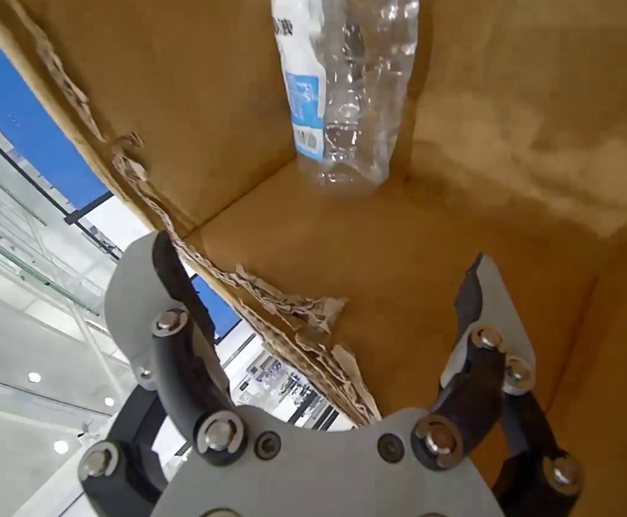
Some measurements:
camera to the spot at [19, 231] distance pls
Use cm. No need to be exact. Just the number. 418
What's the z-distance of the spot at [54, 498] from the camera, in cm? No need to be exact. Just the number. 262
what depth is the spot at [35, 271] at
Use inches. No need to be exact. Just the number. 174
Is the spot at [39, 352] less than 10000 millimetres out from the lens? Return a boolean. True
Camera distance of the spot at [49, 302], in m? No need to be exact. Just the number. 4.63
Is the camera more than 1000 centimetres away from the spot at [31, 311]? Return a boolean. False
